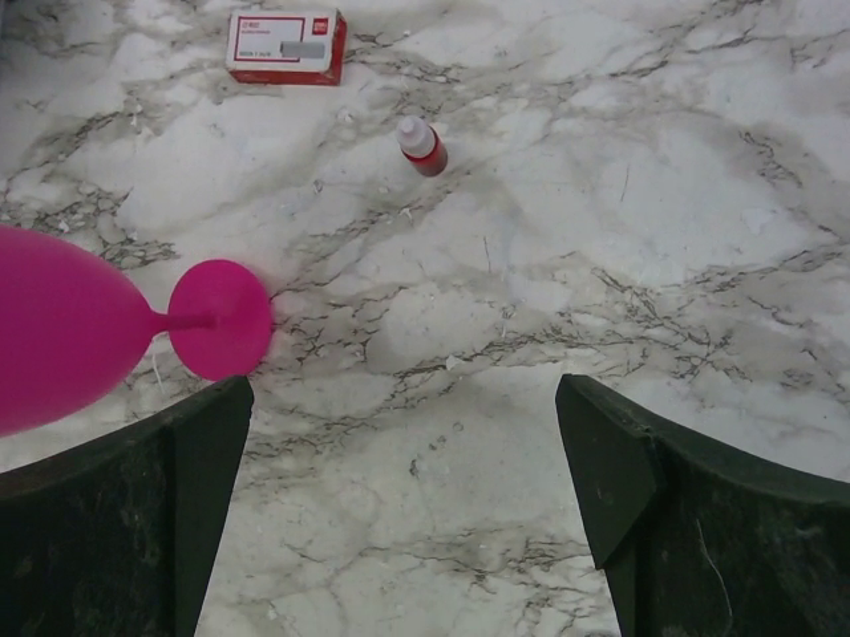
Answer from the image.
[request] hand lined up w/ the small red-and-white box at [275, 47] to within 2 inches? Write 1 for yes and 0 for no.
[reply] 0
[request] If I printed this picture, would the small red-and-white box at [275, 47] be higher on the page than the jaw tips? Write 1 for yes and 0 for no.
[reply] 1.
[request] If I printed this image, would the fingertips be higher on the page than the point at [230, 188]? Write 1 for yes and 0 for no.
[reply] 0.
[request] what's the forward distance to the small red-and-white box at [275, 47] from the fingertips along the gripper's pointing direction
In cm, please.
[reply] 24.1 centimetres.
